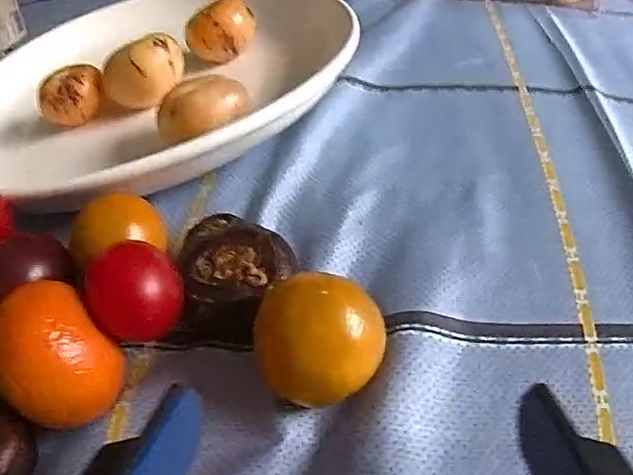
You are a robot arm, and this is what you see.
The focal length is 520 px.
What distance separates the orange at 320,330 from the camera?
136 millimeters.
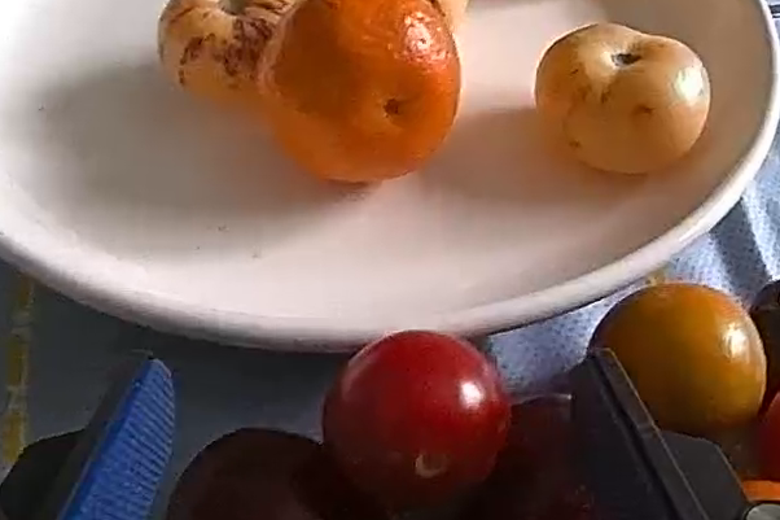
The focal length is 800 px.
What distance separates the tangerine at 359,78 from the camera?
171 millimeters.
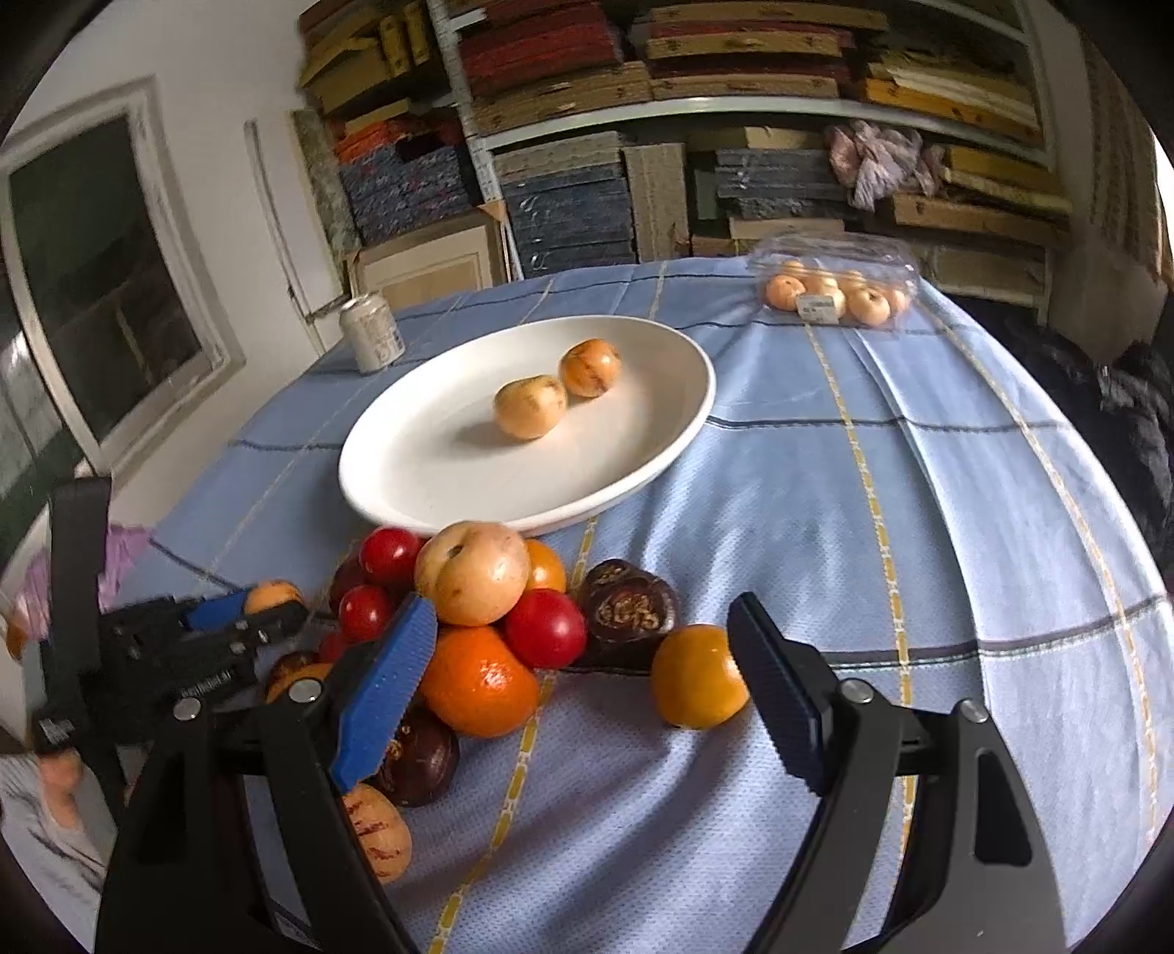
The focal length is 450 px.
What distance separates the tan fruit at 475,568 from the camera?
148 millimeters.
